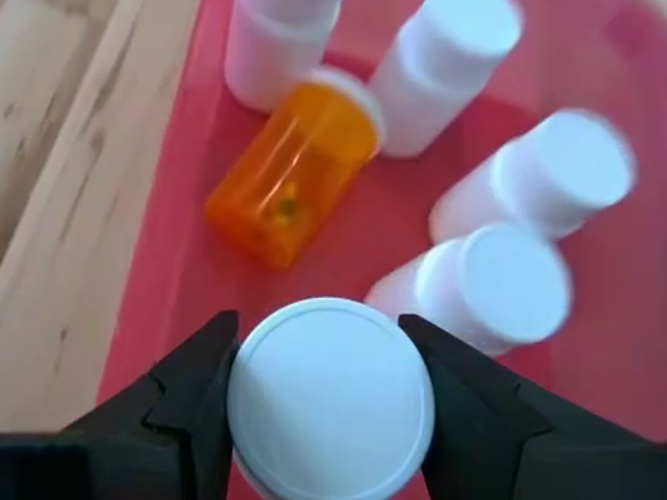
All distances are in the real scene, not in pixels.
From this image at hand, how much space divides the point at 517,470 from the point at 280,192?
0.432 feet

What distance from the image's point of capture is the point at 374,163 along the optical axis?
0.233m

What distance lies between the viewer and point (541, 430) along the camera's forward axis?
63mm

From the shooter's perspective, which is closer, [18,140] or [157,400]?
[157,400]

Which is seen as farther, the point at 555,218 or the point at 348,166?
the point at 348,166

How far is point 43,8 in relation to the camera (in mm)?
209

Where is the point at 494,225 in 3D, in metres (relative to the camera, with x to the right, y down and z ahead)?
(0.048, -0.007, 0.155)

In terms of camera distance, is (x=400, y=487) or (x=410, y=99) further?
(x=410, y=99)

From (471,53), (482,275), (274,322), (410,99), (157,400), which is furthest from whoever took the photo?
(410,99)

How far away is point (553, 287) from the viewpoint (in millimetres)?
151

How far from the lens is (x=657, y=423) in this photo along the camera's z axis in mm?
181

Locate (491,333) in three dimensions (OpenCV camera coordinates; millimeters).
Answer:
(44, 24, 143)

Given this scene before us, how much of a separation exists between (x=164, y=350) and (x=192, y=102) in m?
0.110

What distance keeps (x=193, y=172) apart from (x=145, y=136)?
2.7cm

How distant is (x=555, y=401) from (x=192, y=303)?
144 mm

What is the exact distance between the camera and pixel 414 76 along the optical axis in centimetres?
18.8

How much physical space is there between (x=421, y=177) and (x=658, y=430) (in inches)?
5.26

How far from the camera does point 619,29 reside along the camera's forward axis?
0.716 feet

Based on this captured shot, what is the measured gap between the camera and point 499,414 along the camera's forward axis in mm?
69

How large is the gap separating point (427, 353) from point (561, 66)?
0.665 feet

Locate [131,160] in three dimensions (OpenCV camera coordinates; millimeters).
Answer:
(-85, -38, 199)

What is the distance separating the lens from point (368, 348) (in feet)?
0.277

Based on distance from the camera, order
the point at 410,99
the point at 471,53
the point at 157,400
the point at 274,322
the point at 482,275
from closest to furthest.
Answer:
the point at 157,400
the point at 274,322
the point at 482,275
the point at 471,53
the point at 410,99
